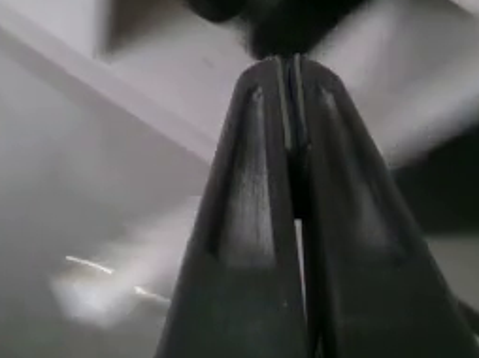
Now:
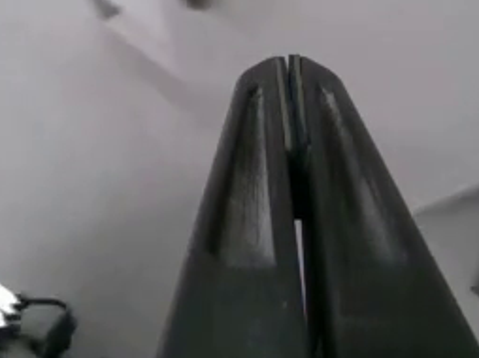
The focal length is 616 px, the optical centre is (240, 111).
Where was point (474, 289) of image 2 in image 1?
hidden
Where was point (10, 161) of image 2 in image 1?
out of view
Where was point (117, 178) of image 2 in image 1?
out of view
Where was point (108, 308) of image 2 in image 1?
out of view
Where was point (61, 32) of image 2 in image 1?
out of view
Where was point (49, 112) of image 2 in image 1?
out of view
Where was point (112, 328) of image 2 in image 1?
out of view
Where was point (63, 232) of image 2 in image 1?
out of view
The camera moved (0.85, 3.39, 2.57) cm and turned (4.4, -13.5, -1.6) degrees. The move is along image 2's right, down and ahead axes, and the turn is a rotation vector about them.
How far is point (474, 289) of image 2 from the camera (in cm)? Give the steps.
Match in image 1: hidden, so can't triangulate
Estimated depth: about 89.3 cm
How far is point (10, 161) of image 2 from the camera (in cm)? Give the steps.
Match in image 1: out of view, so can't triangulate
Estimated depth: about 95.1 cm
